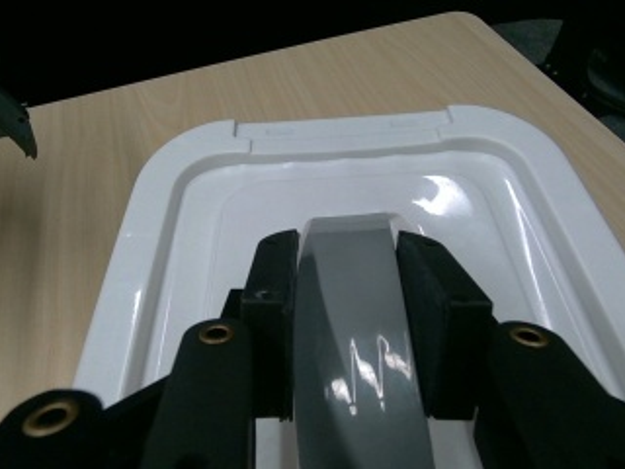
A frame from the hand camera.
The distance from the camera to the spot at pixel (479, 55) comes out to 44.0 cm.
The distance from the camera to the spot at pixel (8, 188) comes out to 35.0 cm.
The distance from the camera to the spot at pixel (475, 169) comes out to 17.2 cm.
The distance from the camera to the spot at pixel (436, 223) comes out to 15.7 cm.
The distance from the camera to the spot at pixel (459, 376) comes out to 7.4 cm.
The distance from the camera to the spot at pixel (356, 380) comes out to 7.8 cm.
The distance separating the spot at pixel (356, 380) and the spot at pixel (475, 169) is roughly 12.3 cm.
